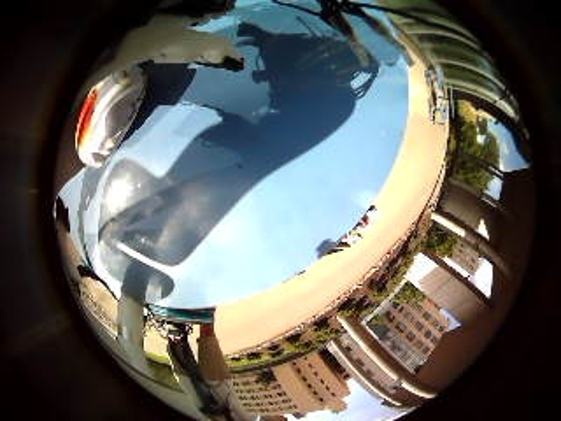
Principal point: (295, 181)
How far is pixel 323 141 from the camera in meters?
0.180

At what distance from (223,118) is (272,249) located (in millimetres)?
209

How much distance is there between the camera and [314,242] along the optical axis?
0.870 feet

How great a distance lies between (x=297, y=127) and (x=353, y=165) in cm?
13.0

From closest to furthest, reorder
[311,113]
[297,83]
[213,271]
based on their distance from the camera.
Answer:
[297,83]
[311,113]
[213,271]

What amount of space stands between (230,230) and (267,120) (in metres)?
0.152

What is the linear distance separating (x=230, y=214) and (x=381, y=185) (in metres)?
0.340

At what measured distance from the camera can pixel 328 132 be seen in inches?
7.01

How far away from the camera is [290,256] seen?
9.82 inches

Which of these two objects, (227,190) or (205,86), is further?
(227,190)

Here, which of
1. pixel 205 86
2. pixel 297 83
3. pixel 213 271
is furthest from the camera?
pixel 213 271

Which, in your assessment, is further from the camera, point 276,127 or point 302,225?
point 302,225

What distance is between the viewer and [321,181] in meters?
0.208

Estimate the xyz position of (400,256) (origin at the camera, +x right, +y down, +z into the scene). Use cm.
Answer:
(441.8, 259.1, 416.6)

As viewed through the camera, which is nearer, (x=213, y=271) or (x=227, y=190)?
(x=227, y=190)

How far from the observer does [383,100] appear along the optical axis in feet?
0.646

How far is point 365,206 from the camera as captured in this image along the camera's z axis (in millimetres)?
299

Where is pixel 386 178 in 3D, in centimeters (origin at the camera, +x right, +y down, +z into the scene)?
(24.2, -4.3, 30.0)

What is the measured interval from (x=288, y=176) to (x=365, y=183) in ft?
0.600

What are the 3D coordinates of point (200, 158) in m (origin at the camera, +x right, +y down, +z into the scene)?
(-0.102, -0.039, 0.122)

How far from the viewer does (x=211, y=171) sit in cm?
13.3

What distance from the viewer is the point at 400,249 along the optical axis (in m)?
4.272
